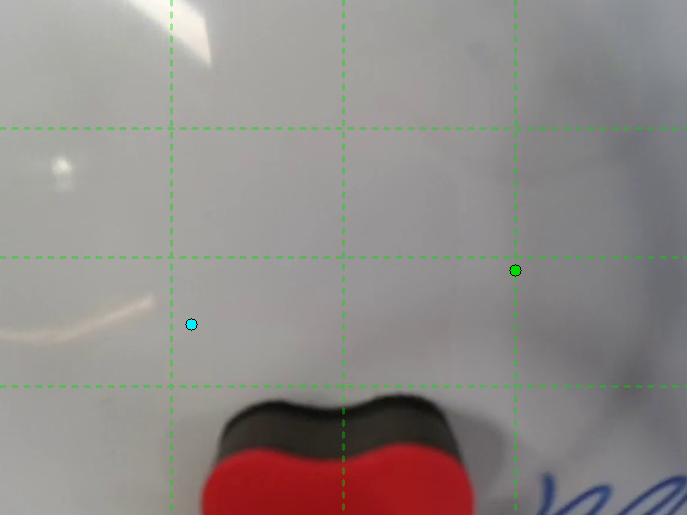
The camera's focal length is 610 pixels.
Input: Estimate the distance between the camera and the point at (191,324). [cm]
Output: Roughly 9.2 cm.
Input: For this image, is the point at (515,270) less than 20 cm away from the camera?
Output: Yes.
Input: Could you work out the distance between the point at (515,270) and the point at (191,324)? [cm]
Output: Roughly 5.2 cm.
